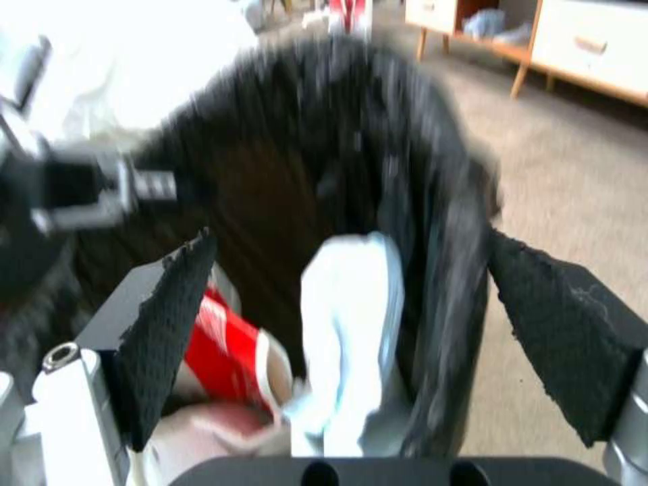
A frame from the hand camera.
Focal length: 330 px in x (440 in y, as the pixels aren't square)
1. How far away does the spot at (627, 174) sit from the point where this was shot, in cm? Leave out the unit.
105.6
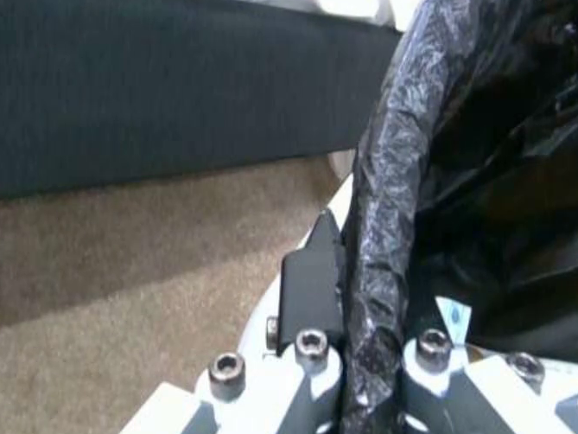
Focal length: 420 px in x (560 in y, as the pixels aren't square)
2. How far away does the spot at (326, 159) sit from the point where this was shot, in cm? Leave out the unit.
89.3
